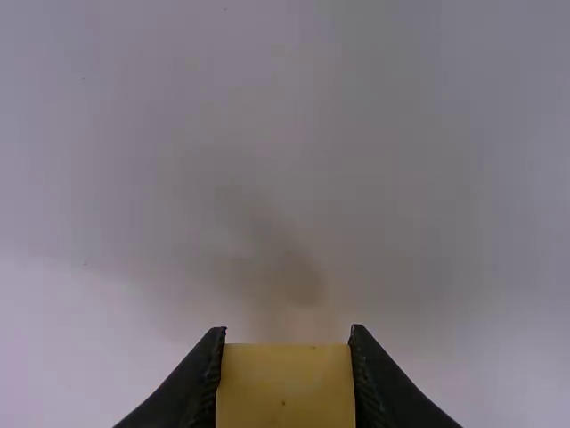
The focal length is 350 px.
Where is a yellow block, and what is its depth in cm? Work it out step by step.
Position in the image: (276, 385)
Edges: (219, 386), (353, 386)
Apparent size = 353 - 219 = 134 px
Real size ≈ 3.2 cm
Depth = focal length · real size / apparent size = 350 · 3.2 / 134 = 8.4 cm
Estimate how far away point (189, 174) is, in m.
0.089
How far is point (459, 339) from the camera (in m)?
0.107
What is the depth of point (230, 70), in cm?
7.3
